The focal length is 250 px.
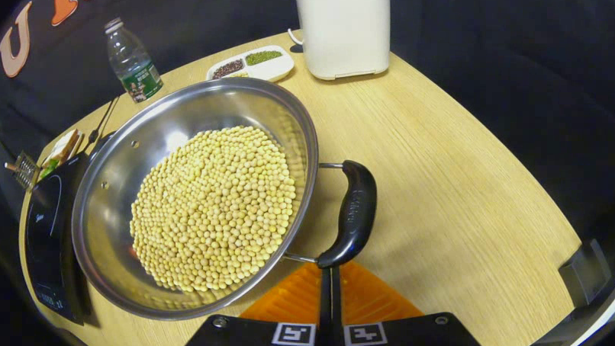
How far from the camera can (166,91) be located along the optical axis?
331mm

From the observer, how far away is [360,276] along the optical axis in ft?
0.374

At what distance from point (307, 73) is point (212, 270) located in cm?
32.6

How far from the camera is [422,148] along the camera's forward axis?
21.9 cm

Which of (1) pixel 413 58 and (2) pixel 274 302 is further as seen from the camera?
(1) pixel 413 58

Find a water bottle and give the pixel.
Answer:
[133,63]

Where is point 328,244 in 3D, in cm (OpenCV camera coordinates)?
(1.5, 6.2, 18.0)

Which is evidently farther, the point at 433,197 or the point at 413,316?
the point at 433,197

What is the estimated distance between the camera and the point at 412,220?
0.175 metres

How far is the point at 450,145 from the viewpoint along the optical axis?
0.215m

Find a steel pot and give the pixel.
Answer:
(106, 178)

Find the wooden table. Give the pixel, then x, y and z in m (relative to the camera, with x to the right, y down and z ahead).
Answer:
[449,192], at (0.120, 0.021, 0.183)

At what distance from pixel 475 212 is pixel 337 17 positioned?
274mm

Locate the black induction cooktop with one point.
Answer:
[43, 231]

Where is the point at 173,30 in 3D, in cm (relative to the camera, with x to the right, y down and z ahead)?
(-37.1, -41.5, 47.2)

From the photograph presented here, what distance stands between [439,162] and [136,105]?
0.424m

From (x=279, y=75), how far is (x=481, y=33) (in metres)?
0.542

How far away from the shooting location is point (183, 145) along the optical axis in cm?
26.1

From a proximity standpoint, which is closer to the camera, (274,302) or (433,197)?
(274,302)

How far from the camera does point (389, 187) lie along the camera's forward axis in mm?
199

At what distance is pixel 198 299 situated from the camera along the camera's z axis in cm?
14.4

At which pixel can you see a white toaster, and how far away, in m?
(342, 25), 0.239 m
